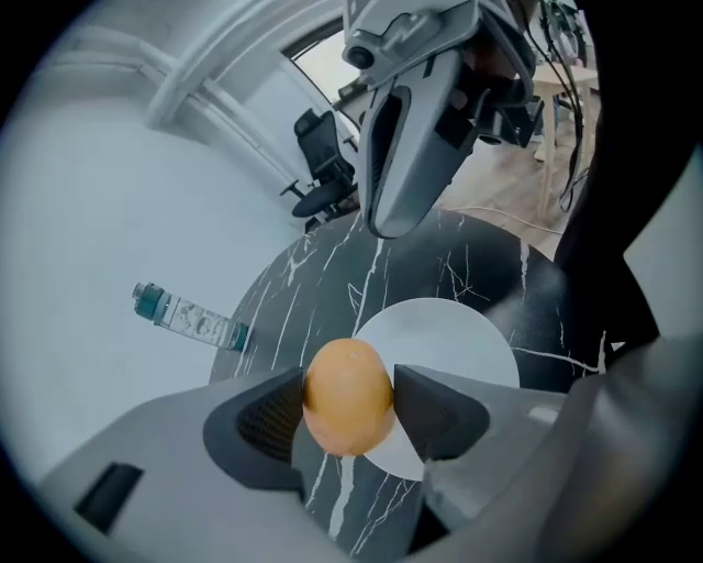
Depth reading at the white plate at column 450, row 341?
12 cm.
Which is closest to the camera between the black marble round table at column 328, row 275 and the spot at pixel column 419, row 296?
The spot at pixel column 419, row 296.
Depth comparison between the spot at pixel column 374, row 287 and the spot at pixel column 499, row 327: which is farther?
The spot at pixel column 374, row 287.
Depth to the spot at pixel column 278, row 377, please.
9 cm.
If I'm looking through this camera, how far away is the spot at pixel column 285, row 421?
8 cm.
